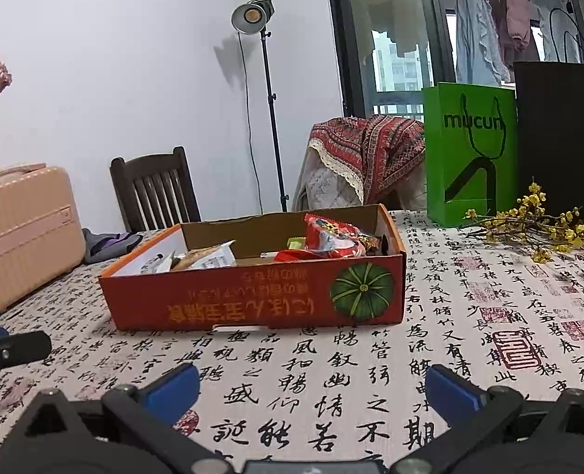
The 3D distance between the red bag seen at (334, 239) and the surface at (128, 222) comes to 36 in.
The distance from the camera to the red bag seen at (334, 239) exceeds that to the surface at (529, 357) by 4 in.
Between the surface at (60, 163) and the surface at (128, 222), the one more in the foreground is the surface at (60, 163).
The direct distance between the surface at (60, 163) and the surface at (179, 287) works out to 30 in.
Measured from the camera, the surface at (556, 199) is 19 in away.
